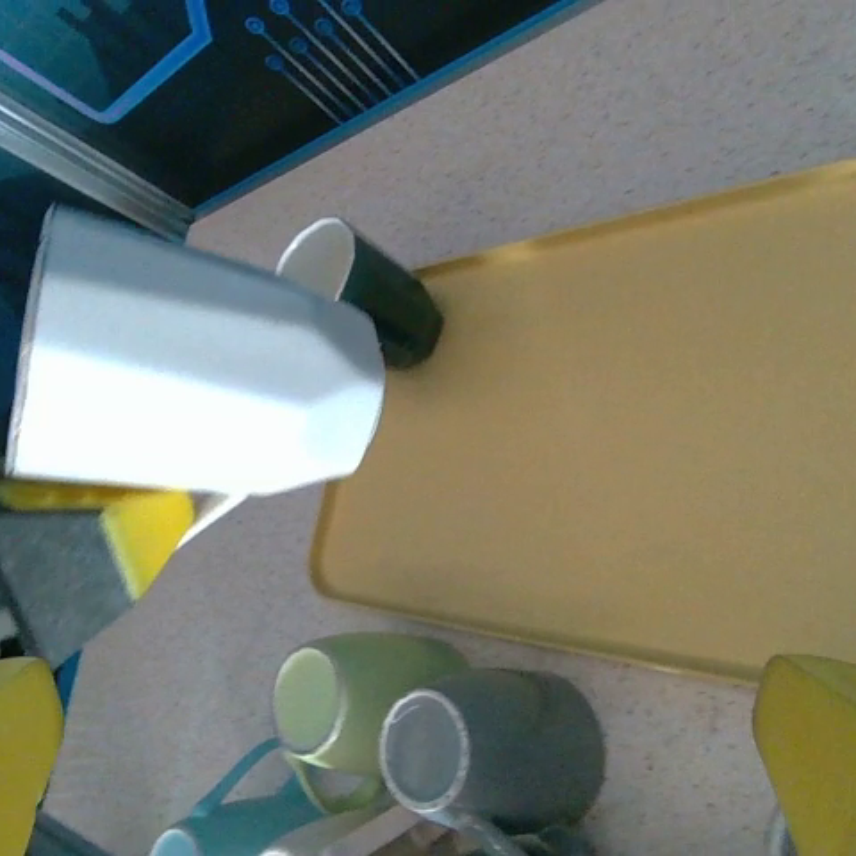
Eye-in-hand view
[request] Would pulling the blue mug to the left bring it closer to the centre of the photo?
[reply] no
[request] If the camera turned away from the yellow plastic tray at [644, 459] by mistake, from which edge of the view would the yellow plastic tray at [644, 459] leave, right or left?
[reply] right
